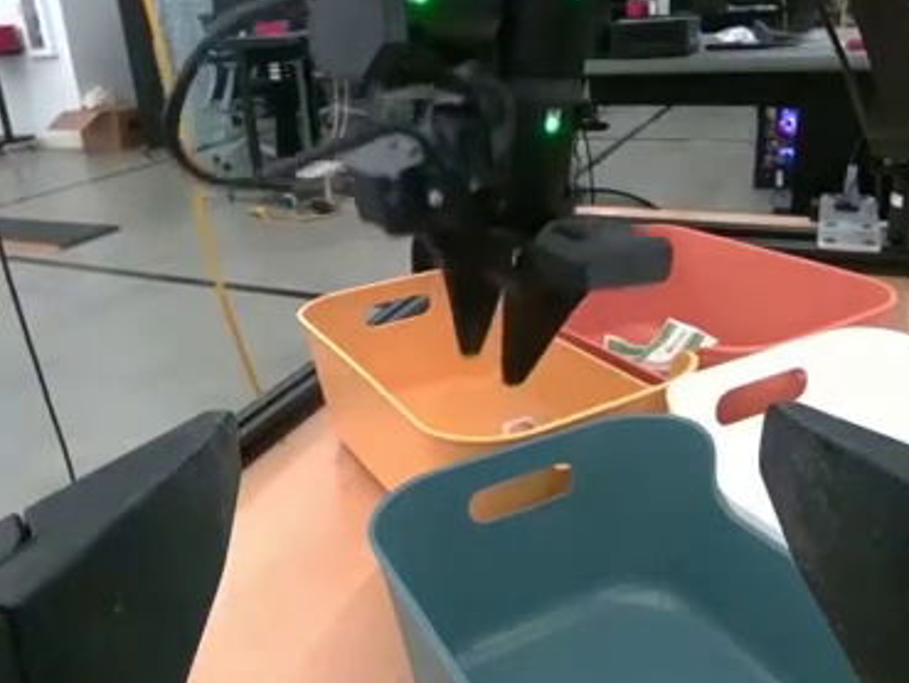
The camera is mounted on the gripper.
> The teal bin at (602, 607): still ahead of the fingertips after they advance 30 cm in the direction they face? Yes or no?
no
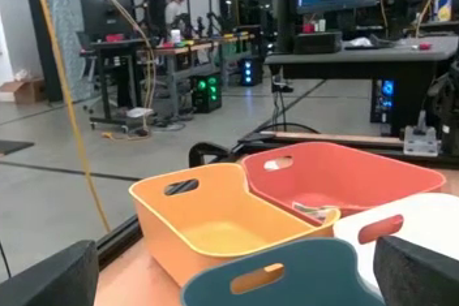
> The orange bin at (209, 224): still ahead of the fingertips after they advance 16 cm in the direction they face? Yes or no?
yes
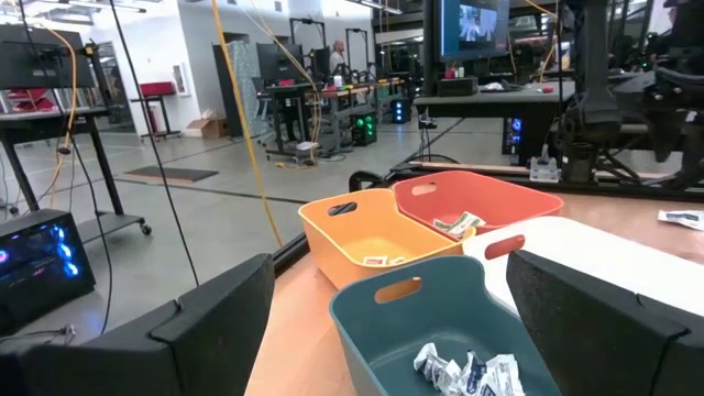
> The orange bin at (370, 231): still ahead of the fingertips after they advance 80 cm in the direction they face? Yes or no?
no
